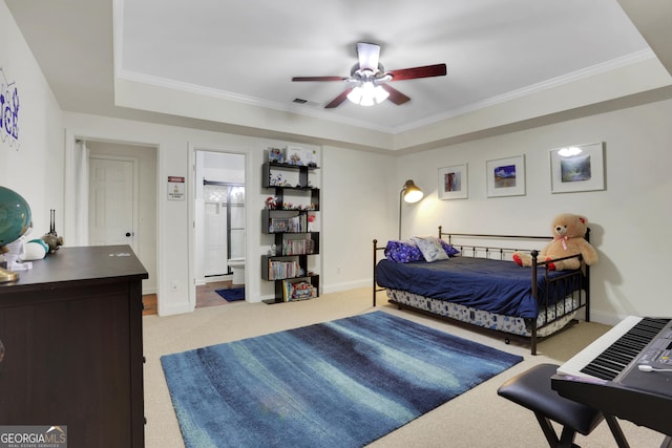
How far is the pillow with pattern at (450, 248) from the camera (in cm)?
446.1
